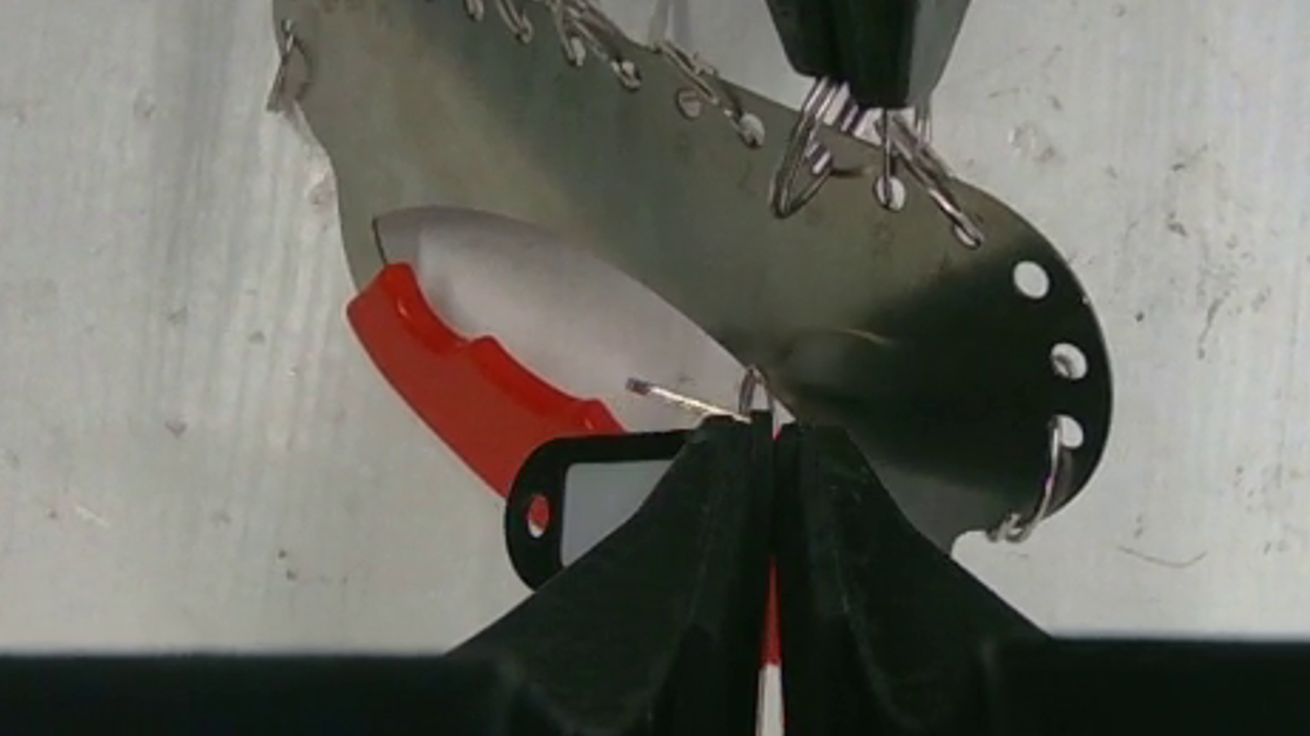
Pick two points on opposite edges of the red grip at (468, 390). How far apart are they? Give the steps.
Real span ≈ 1.8 cm
Edges: (439, 433), (499, 347)
Apparent span = √((499 − 439)² + (433 − 347)²) = 105 px
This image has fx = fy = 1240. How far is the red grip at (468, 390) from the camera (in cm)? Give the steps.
Distance from the camera = focal length × real span ÷ apparent span = 1240 × 1.8 ÷ 105 = 21.3 cm
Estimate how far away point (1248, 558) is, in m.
0.242
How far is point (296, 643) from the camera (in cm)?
21.7
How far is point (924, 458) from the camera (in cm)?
14.8
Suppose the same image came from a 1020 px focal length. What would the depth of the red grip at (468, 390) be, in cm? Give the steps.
Distance from the camera = focal length × real span ÷ apparent span = 1020 × 1.8 ÷ 105 = 17.5 cm
